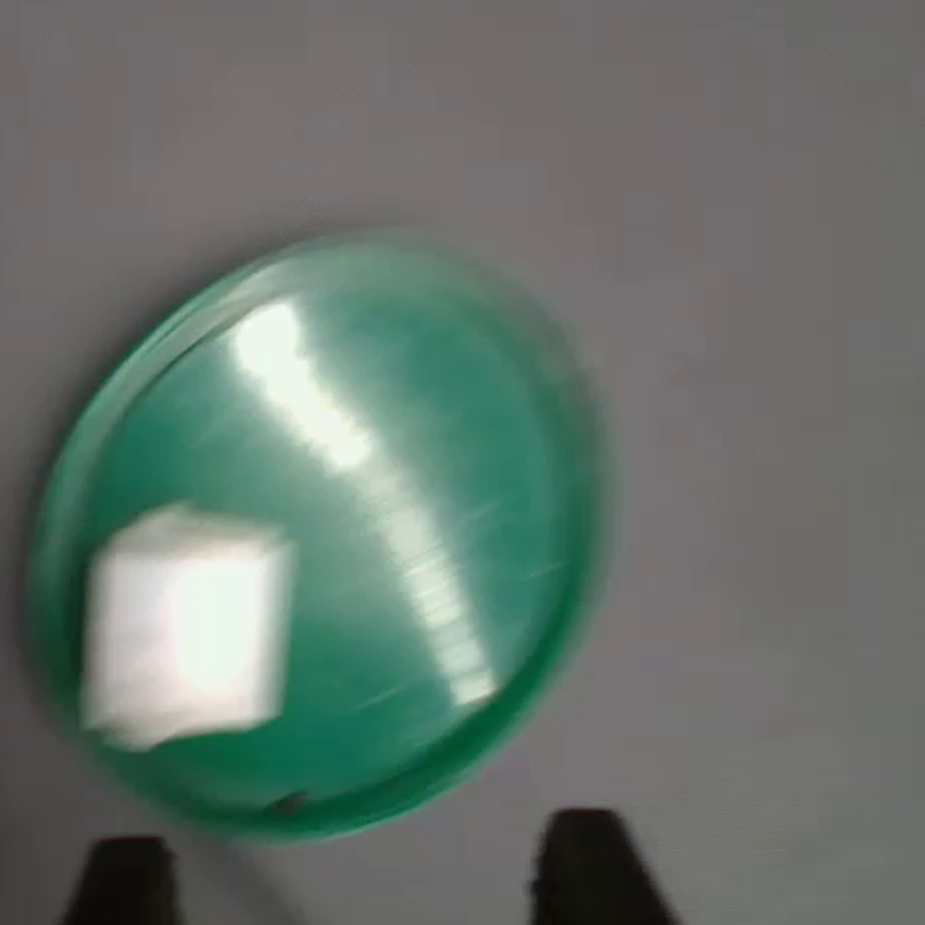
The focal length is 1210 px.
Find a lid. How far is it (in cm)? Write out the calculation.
Pixel: (361, 393)
Edge pixels: (124, 780), (521, 294)
Size in the image = √((521 - 124)² + (780 - 294)²) = 628 px
Real size ≈ 9.8 cm
Distance = focal length × real size / size in the image = 1210 × 9.8 / 628 = 18.9 cm
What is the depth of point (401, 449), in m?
0.191
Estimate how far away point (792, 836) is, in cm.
23.4
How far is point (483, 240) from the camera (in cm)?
19.3
